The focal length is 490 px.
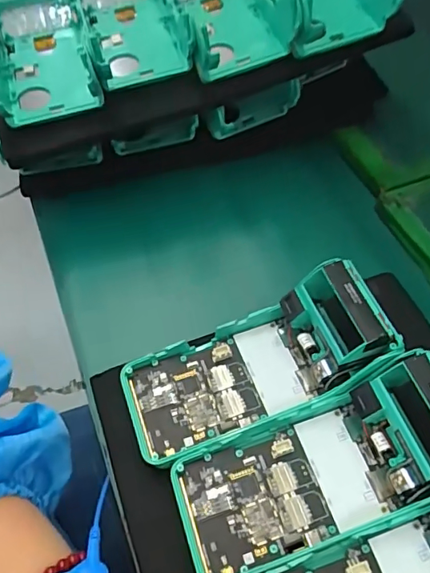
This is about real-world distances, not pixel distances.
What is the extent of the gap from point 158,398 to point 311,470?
0.351 feet

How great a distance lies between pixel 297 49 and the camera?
39.5 centimetres

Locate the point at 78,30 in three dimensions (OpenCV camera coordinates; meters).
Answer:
(-0.120, -0.227, 0.441)

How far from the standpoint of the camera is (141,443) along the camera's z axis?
306 mm

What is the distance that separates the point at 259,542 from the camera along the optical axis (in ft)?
0.892

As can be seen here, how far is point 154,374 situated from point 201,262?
218 mm

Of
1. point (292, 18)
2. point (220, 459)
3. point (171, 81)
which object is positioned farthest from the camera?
point (171, 81)

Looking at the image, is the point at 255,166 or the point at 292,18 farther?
the point at 255,166

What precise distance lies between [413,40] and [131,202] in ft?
1.626

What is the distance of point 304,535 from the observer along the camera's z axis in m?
0.273

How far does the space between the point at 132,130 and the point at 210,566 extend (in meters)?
0.320

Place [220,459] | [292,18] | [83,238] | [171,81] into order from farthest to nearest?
[83,238] > [171,81] > [292,18] > [220,459]

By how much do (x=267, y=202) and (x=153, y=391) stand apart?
0.264 metres

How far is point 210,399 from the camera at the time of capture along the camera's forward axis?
32.2 cm

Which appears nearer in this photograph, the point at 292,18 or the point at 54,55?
the point at 292,18

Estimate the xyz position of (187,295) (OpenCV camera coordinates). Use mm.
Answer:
(-30, 11, 544)

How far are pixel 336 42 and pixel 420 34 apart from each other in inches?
15.08

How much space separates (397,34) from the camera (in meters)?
0.410

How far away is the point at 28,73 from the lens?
0.417 m

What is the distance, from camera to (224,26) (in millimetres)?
435

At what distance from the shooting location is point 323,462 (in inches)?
11.69

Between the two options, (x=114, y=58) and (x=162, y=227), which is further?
(x=162, y=227)

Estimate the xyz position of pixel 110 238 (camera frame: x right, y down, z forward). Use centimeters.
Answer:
(-10.6, -4.9, 49.9)
